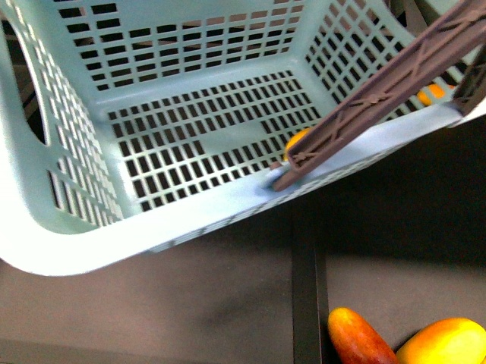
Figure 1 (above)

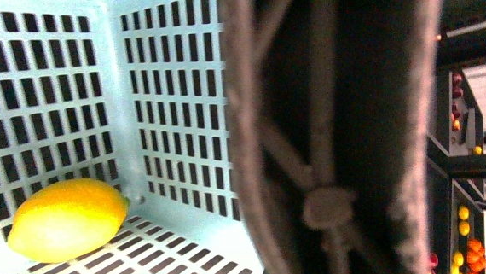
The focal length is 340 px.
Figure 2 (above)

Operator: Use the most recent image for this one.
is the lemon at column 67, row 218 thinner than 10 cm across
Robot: Yes.
